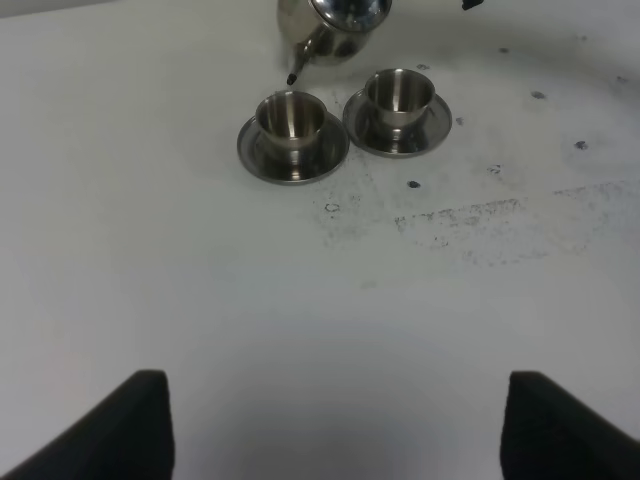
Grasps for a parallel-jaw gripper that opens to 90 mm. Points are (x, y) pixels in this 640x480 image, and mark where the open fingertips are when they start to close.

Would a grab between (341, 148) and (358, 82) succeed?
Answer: No

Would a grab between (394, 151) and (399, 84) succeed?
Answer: Yes

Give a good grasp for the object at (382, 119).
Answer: [[348, 119], [441, 130]]

